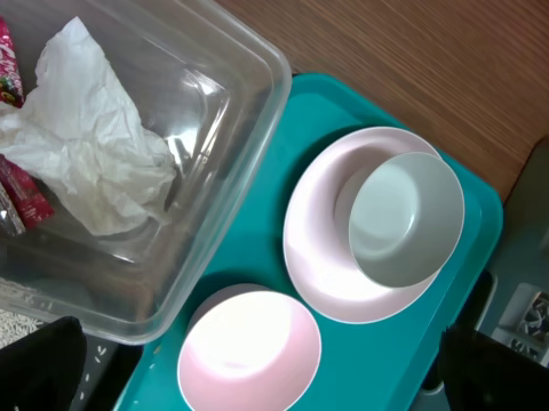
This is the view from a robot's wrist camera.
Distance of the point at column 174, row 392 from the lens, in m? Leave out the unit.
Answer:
0.328
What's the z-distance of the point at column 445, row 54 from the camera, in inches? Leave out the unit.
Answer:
14.4
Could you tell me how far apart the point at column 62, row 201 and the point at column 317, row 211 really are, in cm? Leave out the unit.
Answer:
20.3
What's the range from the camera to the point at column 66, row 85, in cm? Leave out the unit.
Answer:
23.0
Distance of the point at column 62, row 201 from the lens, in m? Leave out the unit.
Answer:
0.242
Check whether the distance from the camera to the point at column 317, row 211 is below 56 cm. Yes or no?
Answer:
yes
